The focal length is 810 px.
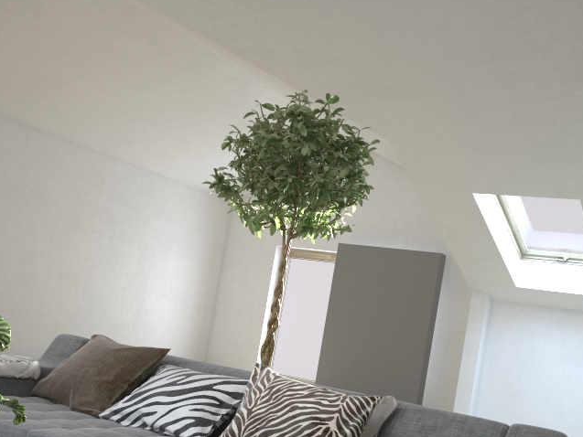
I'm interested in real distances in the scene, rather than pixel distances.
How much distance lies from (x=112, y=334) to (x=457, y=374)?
4725 mm

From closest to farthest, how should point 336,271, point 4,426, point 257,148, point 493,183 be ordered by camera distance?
point 4,426 → point 257,148 → point 493,183 → point 336,271

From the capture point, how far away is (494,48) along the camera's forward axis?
6.05m

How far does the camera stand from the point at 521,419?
29.9 ft

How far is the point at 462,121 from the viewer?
692cm

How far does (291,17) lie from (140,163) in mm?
5271

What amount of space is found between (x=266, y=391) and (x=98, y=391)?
0.88 m

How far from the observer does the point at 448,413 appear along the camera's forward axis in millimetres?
2879

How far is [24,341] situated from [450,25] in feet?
21.9

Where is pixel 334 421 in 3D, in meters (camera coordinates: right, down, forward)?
(0.14, 0.68, 2.69)

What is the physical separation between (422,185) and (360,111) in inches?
43.6

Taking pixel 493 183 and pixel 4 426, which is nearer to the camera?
pixel 4 426

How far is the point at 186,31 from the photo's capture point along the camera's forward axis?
787 cm

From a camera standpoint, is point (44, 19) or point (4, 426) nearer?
point (4, 426)

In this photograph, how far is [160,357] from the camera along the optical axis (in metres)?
3.52

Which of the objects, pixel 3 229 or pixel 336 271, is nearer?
pixel 3 229

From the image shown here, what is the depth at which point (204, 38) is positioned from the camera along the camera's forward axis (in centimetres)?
749

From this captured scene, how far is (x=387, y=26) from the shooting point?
6.31 meters

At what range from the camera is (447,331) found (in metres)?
10.8

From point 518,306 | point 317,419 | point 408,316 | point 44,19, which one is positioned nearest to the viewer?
point 317,419

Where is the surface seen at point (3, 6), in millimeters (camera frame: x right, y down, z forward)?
(-2592, -1891, 7981)

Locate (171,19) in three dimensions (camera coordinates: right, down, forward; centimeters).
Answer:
(-101, -168, 735)

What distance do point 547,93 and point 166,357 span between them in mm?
3923
